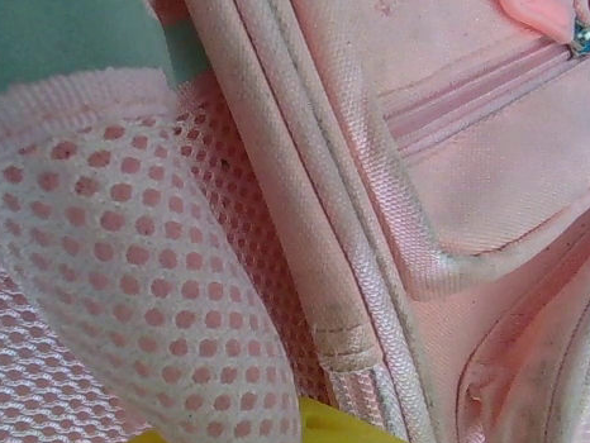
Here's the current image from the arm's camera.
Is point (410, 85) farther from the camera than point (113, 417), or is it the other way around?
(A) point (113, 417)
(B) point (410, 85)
(B)
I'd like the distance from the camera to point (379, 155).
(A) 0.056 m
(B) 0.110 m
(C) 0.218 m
(B)
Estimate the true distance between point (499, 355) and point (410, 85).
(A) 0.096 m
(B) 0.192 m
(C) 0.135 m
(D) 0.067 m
(A)
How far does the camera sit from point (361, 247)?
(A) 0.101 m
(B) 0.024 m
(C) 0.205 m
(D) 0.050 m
(A)
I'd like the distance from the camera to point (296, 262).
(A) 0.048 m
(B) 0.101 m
(B)
